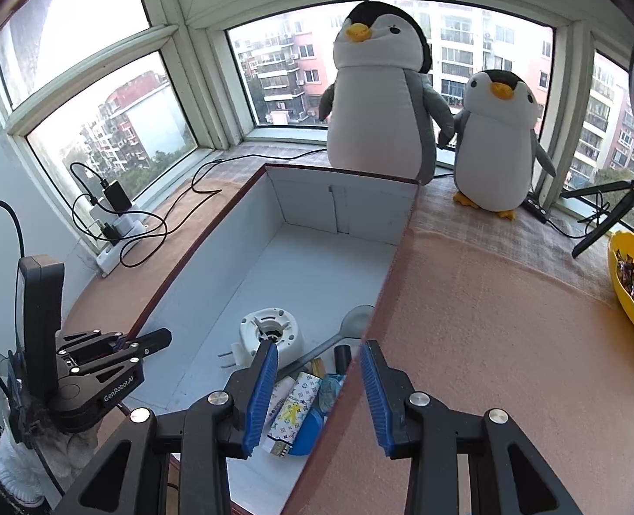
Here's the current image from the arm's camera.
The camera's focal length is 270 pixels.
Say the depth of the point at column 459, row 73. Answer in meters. 0.319 meters
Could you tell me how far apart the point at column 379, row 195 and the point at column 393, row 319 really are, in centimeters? 13.4 centimeters
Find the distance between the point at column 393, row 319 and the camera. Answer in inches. 10.6 inches
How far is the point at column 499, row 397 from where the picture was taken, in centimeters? 19.1 centimeters
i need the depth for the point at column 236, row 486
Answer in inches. 6.9 inches
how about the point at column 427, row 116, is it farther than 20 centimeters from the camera yes
